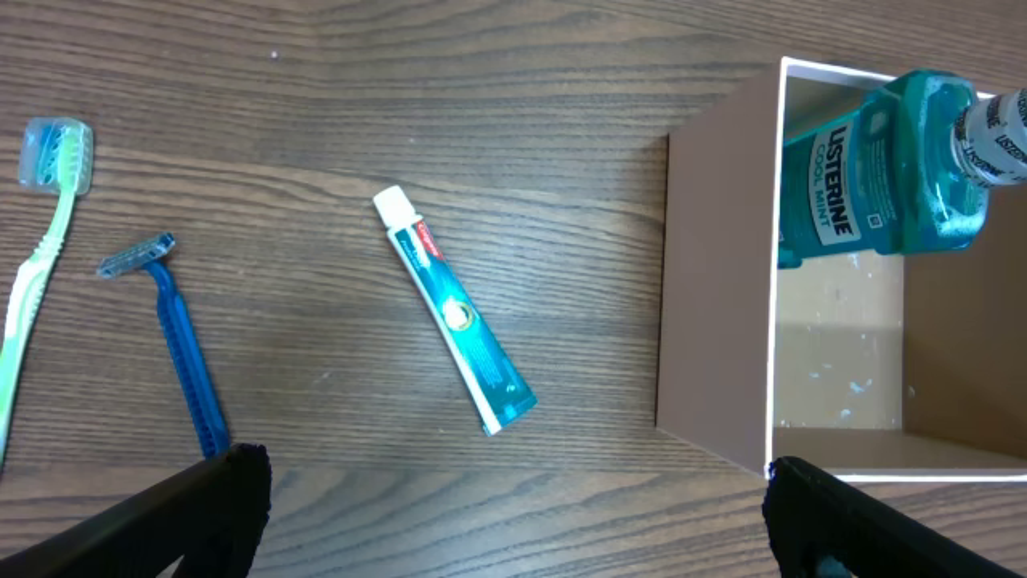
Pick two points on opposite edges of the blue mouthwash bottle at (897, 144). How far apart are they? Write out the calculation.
Physical size ≈ 7.3 cm
Opposite edges: (891, 82), (910, 252)
Size in pixels = √((910 - 891)² + (252 - 82)²) = 171 px
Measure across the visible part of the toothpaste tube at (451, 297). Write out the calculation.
Physical size ≈ 14.2 cm
Opposite edges: (396, 186), (513, 420)
Size in pixels = √((513 - 396)² + (420 - 186)²) = 262 px
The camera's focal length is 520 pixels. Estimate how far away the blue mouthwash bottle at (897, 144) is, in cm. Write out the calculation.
Depth = focal length × physical size / size in pixels = 520 × 7.3 / 171 = 22.2 cm
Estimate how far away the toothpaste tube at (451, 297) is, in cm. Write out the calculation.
Depth = focal length × physical size / size in pixels = 520 × 14.2 / 262 = 28.2 cm
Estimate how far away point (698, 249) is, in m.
0.282
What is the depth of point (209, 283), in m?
0.270
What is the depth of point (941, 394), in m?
0.329
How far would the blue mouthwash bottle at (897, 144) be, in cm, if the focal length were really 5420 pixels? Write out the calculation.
Depth = focal length × physical size / size in pixels = 5420 × 7.3 / 171 = 231.4 cm
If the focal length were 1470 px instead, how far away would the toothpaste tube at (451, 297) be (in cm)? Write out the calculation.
Depth = focal length × physical size / size in pixels = 1470 × 14.2 / 262 = 79.7 cm
